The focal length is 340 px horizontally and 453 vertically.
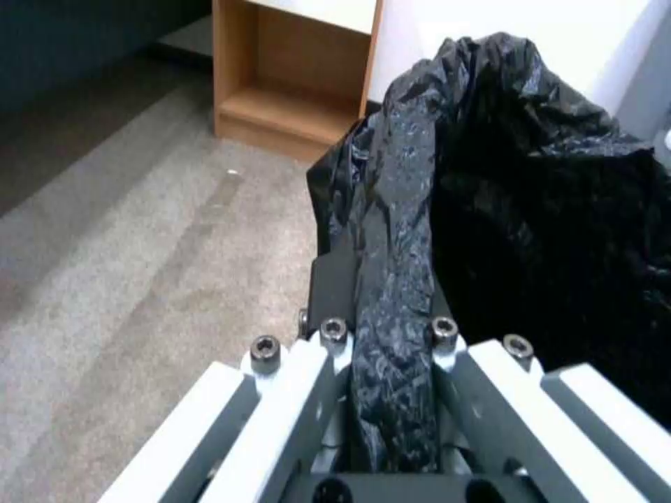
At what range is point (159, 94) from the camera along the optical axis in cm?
104.0

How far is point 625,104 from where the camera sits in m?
1.089

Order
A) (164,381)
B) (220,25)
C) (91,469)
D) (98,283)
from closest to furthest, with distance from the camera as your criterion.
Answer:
1. (91,469)
2. (164,381)
3. (98,283)
4. (220,25)

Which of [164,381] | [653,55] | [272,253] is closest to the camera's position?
[164,381]

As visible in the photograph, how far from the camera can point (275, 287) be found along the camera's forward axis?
0.619m

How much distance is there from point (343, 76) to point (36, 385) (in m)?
0.975

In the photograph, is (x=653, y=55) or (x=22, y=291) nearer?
(x=22, y=291)

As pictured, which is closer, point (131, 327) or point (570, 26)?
point (131, 327)

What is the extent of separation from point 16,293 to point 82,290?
0.285ft

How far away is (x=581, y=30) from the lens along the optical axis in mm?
1046

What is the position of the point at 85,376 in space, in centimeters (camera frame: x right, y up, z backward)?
(-33.1, -12.6, -44.7)

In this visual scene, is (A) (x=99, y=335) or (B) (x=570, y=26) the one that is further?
(B) (x=570, y=26)

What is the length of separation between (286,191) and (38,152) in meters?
0.545

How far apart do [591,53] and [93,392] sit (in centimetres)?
142.3

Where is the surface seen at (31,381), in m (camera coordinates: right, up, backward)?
(-0.390, -0.126, -0.433)

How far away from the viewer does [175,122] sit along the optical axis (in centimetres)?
94.0

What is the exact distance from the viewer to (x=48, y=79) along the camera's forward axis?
51.4 cm

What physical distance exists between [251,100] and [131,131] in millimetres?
317

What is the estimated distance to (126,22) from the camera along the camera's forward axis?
0.654 metres

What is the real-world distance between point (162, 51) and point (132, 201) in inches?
29.63

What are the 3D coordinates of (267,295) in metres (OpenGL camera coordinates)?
(-0.119, -0.059, -0.603)

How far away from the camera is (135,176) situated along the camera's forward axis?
75.2cm

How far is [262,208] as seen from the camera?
76.5 centimetres
